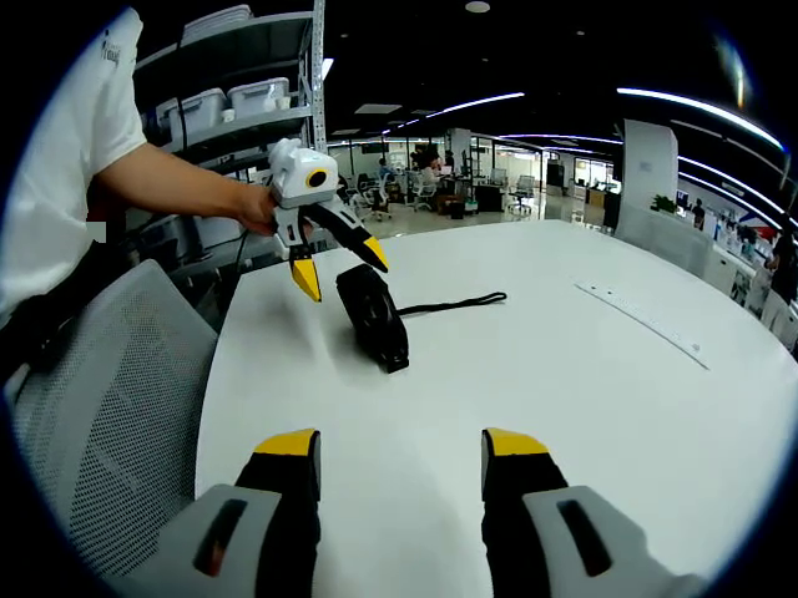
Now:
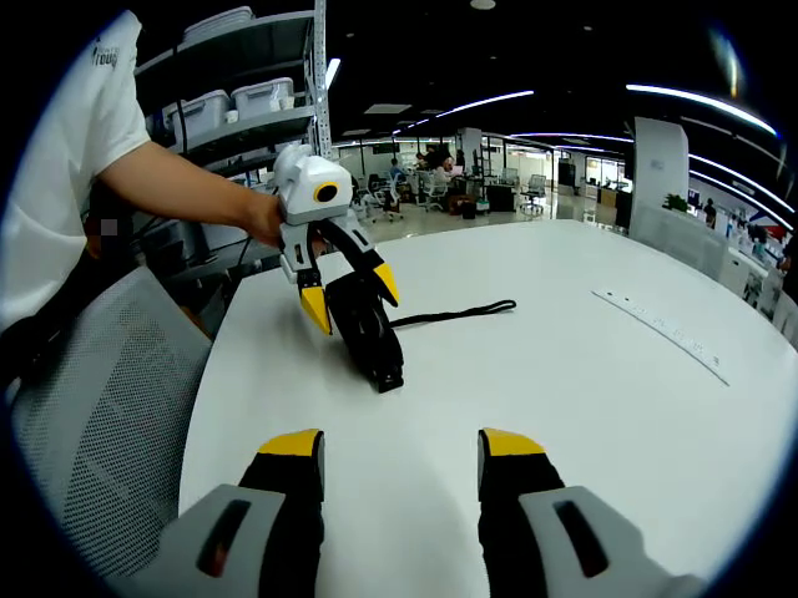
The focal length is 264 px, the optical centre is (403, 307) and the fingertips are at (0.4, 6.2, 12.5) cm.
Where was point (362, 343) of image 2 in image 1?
[371, 327]
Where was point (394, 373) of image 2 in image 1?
[401, 354]
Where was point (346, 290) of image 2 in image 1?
[352, 279]
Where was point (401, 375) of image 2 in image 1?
[407, 356]
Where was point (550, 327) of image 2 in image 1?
[539, 317]
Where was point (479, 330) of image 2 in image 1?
[473, 321]
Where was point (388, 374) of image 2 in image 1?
[395, 355]
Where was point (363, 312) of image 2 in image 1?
[374, 298]
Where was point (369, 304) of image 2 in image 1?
[379, 291]
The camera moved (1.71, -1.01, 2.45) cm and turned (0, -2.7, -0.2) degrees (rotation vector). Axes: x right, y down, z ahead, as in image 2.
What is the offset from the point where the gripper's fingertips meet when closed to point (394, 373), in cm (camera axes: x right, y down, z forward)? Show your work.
Match in image 1: (401, 354)
Lens distortion: small
Without the rotation = (401, 354) rotated by (0, 2.7, 0.2) degrees = (413, 354)
Parallax in x = 413 − 394 = 19 px
Pixels from centre = 413 − 403 = 10 px
Depth = (focal length × move right − pixels from centre × move ahead) / parallax = (264 × 1.71 − 10 × 2.45) / 19 = (451.44 − 24.5) / 19 = 426.94 / 19 = 22.5 cm
Right of the camera = (x − centre x) × depth / focal length = (394 − 403) × 22.5 / 264 = -0.8 cm
Down from the camera = (y − centre y) × depth / focal length = (373 − 307) × 22.5 / 264 = 5.6 cm
From the fingertips = (right, down, depth) − fingertips = (-0.8, 5.6, 22.5) − (0.4, 6.2, 12.5) = (-1.2, -0.6, 10.0) cm
Between the fingers? no
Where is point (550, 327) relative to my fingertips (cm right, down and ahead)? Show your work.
Match in image 1: (539, 317)
Lens distortion: too large to triangulate
Estimated depth ≈ 29.1 cm
Right of the camera ≈ 18.2 cm
Down from the camera ≈ 2.5 cm
From the fingertips = (right, down, depth) − fingertips = (18.2, 2.5, 29.1) − (0.4, 6.2, 12.5) = (17.8, -3.7, 16.6) cm
Between the fingers? no
